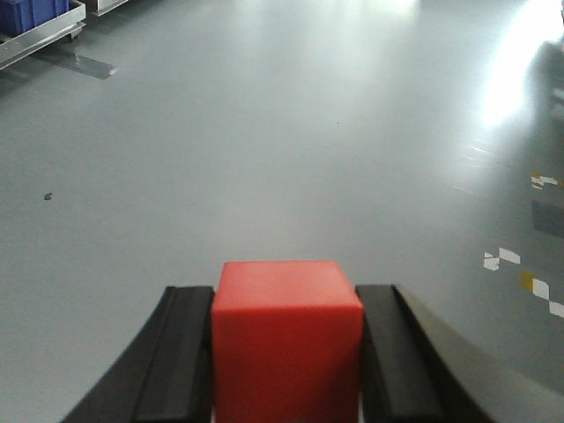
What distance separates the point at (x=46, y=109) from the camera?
1.80m
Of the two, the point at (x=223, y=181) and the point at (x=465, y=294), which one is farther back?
The point at (x=223, y=181)
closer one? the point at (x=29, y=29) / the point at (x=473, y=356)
The point at (x=473, y=356)
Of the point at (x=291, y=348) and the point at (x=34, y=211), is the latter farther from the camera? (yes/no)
Yes
